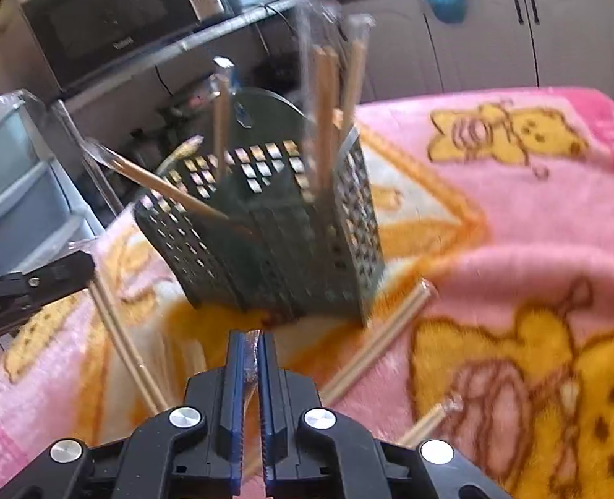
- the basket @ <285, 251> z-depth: 10.1 inches
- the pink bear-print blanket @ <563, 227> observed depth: 10.8 inches
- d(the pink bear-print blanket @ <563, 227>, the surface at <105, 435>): 16.6 inches
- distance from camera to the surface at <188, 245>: 11.5 inches
